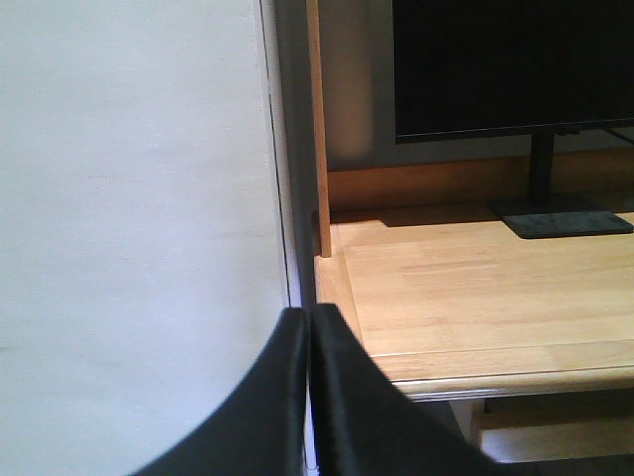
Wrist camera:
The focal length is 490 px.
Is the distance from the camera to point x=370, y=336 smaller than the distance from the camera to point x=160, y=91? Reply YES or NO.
YES

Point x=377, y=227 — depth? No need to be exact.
approx. 86cm

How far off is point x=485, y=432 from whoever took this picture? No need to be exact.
approx. 50cm

